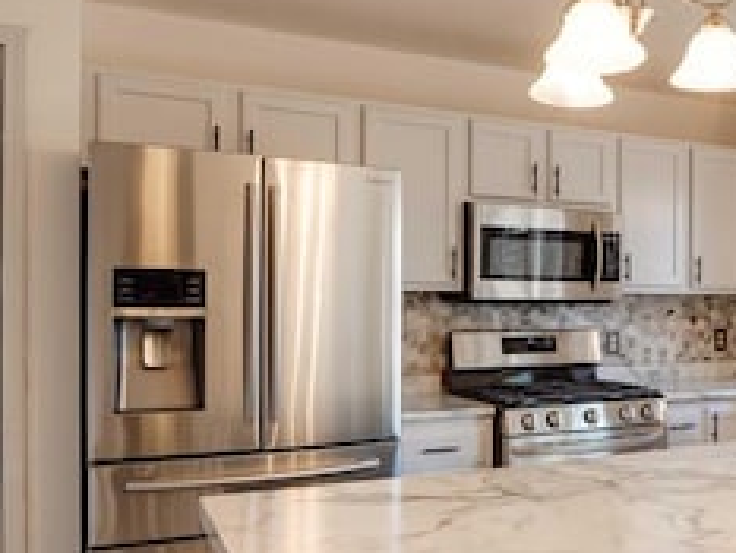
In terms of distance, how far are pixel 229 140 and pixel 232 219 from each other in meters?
0.69

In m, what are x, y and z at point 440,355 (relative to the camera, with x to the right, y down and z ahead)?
(0.35, 0.36, 4.01)

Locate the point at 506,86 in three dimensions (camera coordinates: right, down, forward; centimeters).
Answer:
(68, -91, 423)

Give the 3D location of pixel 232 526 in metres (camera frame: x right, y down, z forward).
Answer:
(-0.22, 0.45, 1.68)

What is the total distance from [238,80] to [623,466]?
98.3 inches

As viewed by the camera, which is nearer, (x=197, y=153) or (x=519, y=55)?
(x=197, y=153)

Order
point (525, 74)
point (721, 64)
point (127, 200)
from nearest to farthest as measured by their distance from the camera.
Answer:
point (721, 64), point (127, 200), point (525, 74)

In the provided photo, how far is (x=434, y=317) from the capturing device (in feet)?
13.2

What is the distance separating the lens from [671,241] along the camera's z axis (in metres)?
4.08

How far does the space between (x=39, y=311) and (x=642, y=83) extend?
291 cm

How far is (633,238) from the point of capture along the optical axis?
13.2 ft

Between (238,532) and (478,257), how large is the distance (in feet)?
7.47

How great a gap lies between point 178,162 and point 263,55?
1172 millimetres

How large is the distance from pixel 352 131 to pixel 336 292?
2.89 feet

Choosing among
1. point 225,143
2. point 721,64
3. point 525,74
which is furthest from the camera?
point 525,74

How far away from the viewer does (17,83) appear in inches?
117

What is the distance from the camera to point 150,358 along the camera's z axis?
293 centimetres

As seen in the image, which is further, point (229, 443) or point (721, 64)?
point (229, 443)

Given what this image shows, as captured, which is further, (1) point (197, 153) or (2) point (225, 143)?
(2) point (225, 143)

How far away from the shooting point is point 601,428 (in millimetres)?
3469

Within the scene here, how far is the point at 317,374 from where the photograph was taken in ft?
9.85

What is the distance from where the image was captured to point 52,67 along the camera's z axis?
301 cm

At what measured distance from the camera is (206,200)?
290 cm
